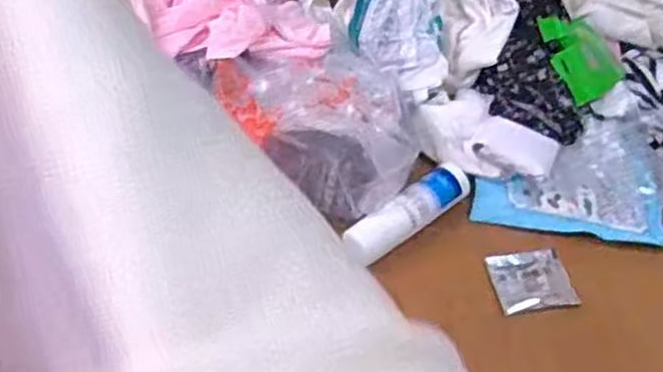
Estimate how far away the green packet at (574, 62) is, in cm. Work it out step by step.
Endpoints: (548, 16), (602, 99)
Real span ≈ 10.9 cm
Span in the image = √((602 − 548)² + (99 − 16)²) = 99 px
Focal length ≈ 720 px
Distance from the camera = focal length × real span / span in the image = 720 × 10.9 / 99 = 79.3 cm
